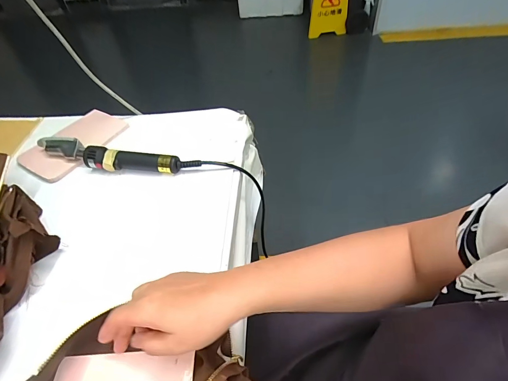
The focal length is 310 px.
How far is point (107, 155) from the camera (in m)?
0.514
